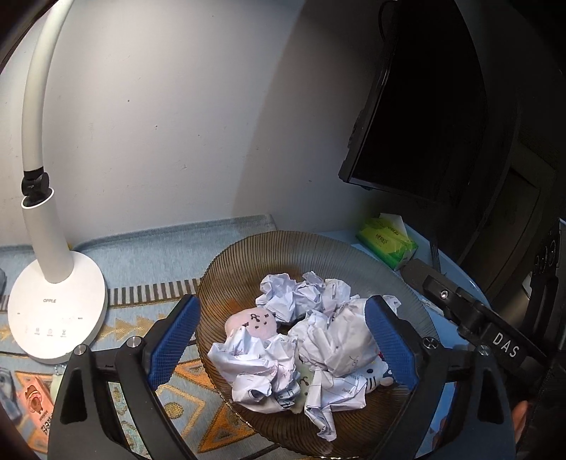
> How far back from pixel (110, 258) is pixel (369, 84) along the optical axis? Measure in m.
0.075
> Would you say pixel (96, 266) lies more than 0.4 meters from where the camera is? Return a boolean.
false
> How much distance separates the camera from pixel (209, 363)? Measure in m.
0.127
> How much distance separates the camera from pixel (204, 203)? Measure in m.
0.304
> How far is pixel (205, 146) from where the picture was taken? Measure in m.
0.253
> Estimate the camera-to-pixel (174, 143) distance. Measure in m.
0.229
